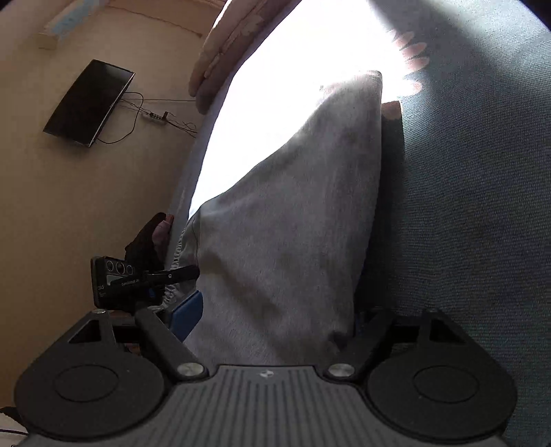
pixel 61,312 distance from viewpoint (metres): 1.190
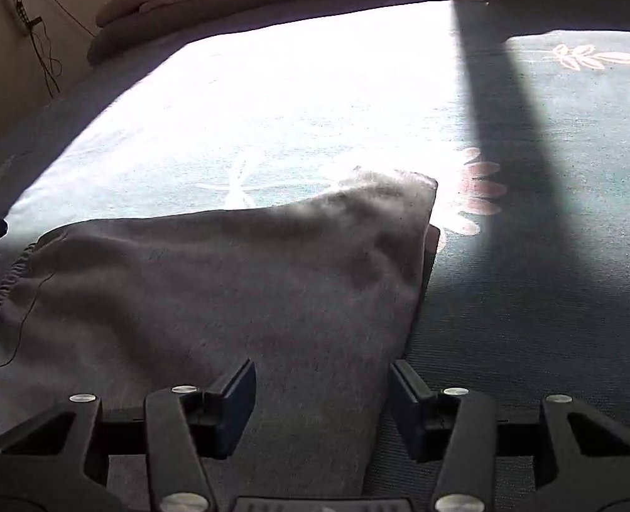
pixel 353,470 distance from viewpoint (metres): 0.175
